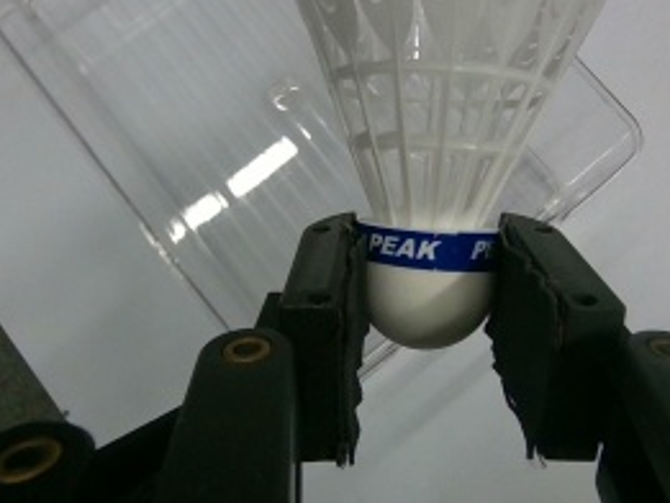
Estimate depth: the white plastic shuttlecock located at (435, 129). Measure in mm. No need to be exact. Return JSON.
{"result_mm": 84}
How far back from the lens is pixel (607, 68)? Measure in mm. No need to be exact. Return JSON.
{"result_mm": 268}
Pixel (376, 378) closer than 400 millimetres to the lens? Return JSON.
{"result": true}
Camera distance of pixel (109, 37)? Measure in mm. No need to be exact. Return JSON.
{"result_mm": 283}
Say how far pixel (376, 378) is from pixel (109, 37). Measure in mm. No need to be exact. Return JSON.
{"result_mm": 213}
How far off is pixel (468, 483) from whoever took this picture? Measure in mm. No need to be exact. Return JSON.
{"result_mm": 243}
